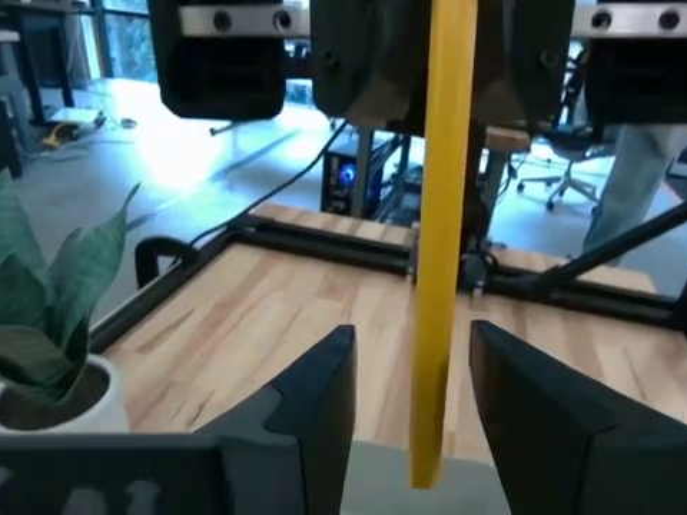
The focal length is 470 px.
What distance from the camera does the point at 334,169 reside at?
283.9 centimetres

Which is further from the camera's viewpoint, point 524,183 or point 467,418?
point 524,183

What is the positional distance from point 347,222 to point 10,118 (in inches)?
123.94

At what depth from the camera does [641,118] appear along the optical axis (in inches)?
5.85

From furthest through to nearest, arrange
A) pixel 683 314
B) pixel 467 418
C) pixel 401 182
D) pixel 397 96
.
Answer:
pixel 401 182
pixel 683 314
pixel 467 418
pixel 397 96

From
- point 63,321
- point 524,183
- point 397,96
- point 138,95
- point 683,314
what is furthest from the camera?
point 138,95

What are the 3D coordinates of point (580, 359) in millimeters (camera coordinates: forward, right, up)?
(593, 314, -135)

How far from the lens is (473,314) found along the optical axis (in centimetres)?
66.9

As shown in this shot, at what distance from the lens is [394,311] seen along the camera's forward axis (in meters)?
0.669

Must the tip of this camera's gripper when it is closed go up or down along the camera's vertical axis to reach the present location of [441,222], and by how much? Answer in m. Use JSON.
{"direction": "up", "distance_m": 0.027}

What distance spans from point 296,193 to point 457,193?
3.261 meters

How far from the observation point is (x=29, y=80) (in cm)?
355.9

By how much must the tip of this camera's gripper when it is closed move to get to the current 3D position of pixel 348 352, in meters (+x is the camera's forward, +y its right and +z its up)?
(-0.019, -0.015, 0.002)

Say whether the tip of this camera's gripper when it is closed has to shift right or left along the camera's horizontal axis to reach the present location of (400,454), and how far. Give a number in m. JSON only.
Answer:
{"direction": "right", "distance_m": 0.028}

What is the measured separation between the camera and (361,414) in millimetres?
489

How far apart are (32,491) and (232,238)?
791mm

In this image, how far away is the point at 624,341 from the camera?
0.637 metres

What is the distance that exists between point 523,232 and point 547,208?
65.2cm

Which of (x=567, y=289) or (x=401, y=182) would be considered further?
(x=401, y=182)

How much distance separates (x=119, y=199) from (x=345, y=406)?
3.237m

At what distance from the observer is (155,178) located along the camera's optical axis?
337.0 cm

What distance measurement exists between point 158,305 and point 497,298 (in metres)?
0.496

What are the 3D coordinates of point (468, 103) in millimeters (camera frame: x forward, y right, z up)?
(82, 23, 28)

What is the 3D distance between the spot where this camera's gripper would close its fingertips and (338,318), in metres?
0.539

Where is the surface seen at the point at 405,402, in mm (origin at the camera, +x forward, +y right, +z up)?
(508, 70, -161)

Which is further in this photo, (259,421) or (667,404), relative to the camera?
(667,404)

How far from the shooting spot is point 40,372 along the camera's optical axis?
339 millimetres
